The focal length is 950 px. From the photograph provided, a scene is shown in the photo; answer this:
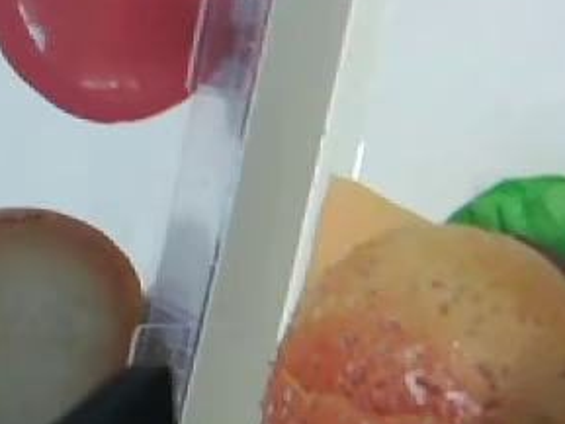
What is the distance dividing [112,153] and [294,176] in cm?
12.3

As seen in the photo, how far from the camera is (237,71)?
0.297 metres

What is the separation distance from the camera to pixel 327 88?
0.987 feet

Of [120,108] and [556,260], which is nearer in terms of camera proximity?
[556,260]

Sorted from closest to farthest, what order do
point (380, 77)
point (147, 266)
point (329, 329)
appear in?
point (329, 329) → point (380, 77) → point (147, 266)

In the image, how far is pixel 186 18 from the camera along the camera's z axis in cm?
31.6

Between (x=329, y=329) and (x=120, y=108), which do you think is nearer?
(x=329, y=329)

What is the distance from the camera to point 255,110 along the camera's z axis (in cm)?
29.4

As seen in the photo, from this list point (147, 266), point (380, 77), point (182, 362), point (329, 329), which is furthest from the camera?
point (147, 266)

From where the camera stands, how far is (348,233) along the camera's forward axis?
8.78 inches

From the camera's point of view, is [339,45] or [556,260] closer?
[556,260]

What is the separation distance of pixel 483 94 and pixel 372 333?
0.108 metres

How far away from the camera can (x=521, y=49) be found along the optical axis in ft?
0.820

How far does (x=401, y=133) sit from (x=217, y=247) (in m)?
0.068

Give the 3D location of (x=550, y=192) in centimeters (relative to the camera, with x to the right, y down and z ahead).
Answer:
(6.1, -0.5, 21.3)

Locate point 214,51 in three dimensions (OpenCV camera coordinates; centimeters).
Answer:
(-2.1, -4.9, 30.1)

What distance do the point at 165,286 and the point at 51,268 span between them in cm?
3.7

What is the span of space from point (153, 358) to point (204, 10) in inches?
4.47

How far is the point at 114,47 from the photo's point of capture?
30.8cm

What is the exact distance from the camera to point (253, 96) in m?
0.293

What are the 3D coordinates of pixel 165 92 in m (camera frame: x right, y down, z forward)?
(-0.038, -0.039, 0.322)

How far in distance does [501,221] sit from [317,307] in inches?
2.24

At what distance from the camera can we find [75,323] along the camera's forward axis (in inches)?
13.07
